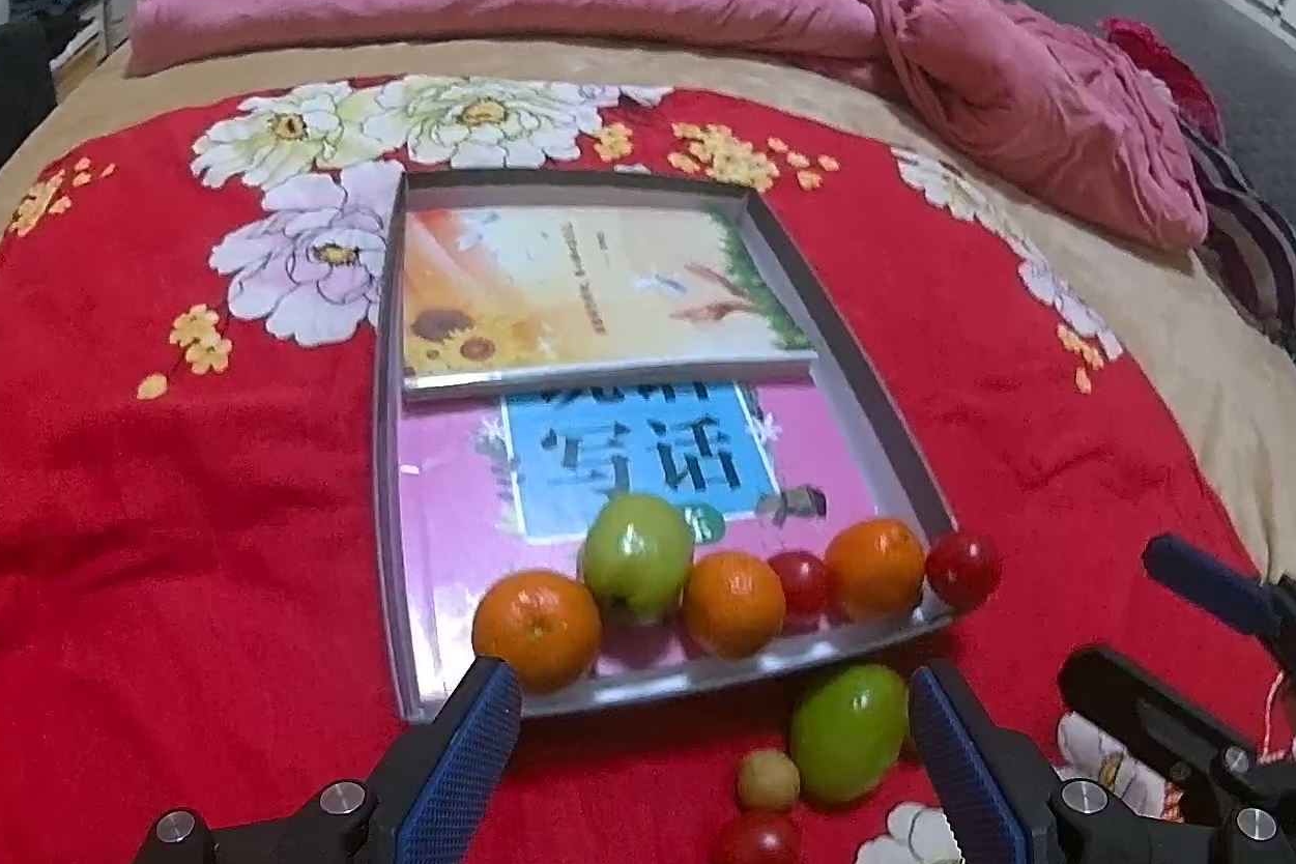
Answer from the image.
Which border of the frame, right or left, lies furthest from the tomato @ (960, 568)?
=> Left.
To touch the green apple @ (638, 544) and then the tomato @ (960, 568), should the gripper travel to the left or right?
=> Right.
